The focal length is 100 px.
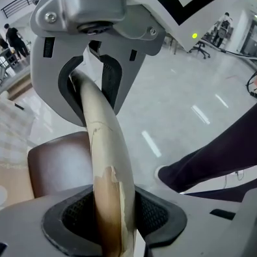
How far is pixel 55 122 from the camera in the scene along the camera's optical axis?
2.920 feet

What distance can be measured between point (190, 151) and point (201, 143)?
0.162 metres

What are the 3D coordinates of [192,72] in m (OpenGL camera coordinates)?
(1.023, 0.880, -1.371)

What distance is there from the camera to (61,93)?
0.261 ft

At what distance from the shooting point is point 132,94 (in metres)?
1.069

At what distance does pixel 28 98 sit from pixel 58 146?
5.580ft

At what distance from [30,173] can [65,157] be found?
0.198 metres

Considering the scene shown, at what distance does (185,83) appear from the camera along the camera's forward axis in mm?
1224

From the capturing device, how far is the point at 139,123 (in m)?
0.903

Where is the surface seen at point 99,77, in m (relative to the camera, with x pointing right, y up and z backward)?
(-0.377, 0.704, -1.237)

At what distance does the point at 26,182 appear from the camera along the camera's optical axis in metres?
0.231

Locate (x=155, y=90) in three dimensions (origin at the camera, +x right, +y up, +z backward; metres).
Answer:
(0.311, 0.432, -1.113)

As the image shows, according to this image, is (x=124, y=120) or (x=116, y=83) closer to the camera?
(x=116, y=83)

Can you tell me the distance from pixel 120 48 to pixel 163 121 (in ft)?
2.968

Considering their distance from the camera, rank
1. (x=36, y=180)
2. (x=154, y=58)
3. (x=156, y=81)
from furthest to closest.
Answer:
(x=154, y=58) > (x=156, y=81) > (x=36, y=180)

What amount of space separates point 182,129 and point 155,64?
114.6cm

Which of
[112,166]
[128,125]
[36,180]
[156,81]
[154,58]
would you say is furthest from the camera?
[154,58]

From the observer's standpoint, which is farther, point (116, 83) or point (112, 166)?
point (116, 83)

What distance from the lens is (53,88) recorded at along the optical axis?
71 millimetres

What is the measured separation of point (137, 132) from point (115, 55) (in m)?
0.787

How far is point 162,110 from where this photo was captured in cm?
97.8

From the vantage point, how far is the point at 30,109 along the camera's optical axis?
1.001 m
